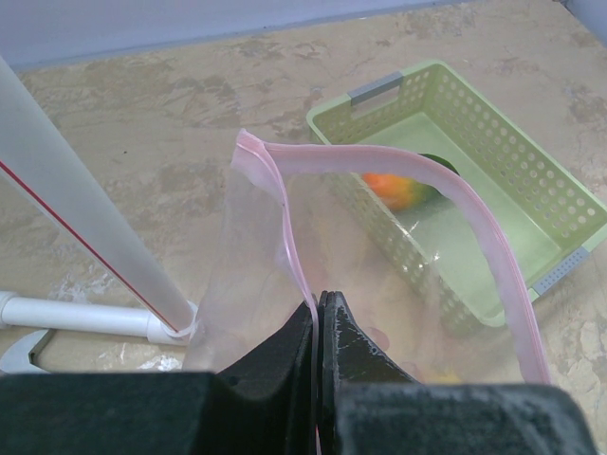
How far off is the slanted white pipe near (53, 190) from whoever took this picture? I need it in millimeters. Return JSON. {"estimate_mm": 170}
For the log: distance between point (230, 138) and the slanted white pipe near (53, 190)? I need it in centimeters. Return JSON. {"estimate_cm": 37.5}
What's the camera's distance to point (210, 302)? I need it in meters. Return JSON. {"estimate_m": 0.419}
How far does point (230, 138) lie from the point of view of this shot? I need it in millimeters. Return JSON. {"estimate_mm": 532}
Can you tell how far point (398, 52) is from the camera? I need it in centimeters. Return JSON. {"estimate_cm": 63.3}
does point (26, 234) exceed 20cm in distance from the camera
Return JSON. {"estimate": true}
